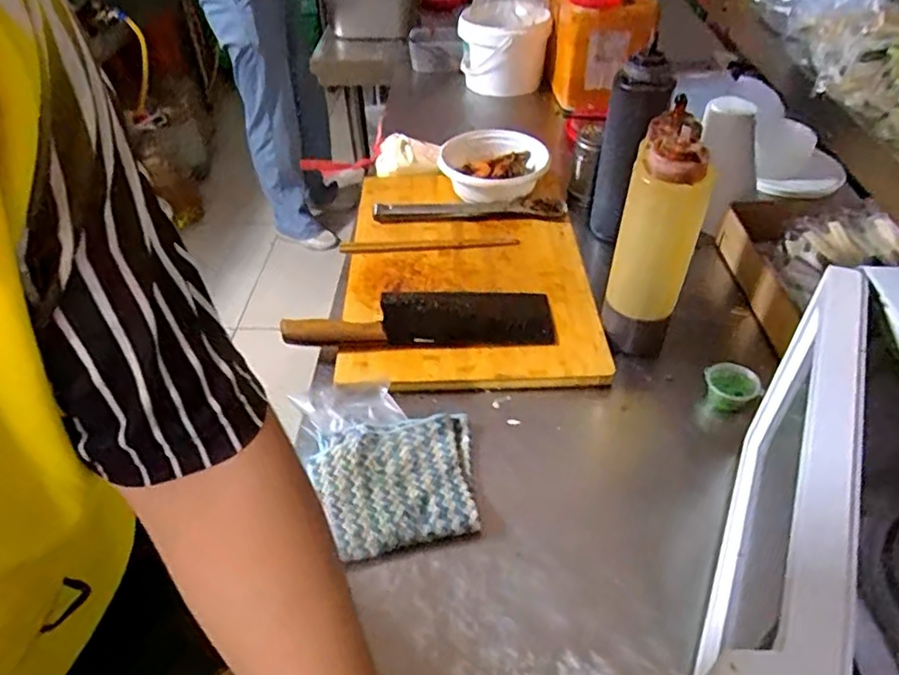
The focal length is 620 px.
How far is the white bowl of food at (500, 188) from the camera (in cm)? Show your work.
Edges: (436, 163), (549, 163)
Actual size ≈ 17.7 cm
Apparent size = 549 - 436 = 113 px
Depth = focal length * actual size / apparent size = 620 * 17.7 / 113 = 97.1 cm
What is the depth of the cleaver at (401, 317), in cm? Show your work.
Edges: (282, 321), (554, 321)
Actual size ≈ 32.9 cm
Apparent size = 554 - 282 = 272 px
Depth = focal length * actual size / apparent size = 620 * 32.9 / 272 = 75.0 cm
